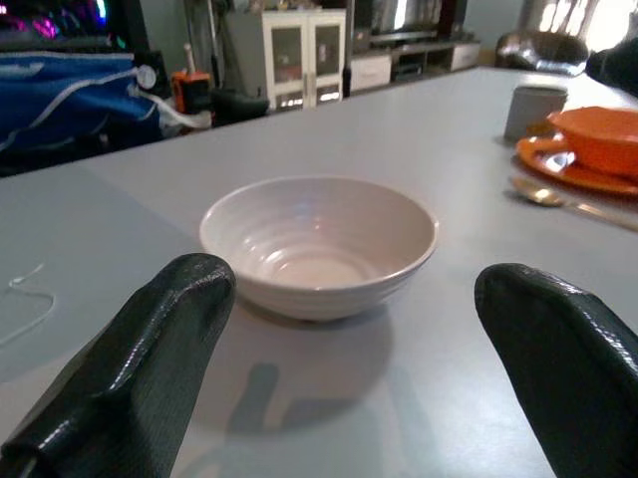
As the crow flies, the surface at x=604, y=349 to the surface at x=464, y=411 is 16 centimetres.
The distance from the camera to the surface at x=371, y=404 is 21 centimetres.
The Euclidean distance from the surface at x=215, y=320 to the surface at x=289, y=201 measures 23 centimetres.
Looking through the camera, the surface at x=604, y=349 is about 6 centimetres away.
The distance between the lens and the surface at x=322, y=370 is 23 centimetres.
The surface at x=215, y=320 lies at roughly 9 centimetres from the camera.
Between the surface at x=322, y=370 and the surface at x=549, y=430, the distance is 16 centimetres.
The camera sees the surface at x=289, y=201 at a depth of 32 centimetres.
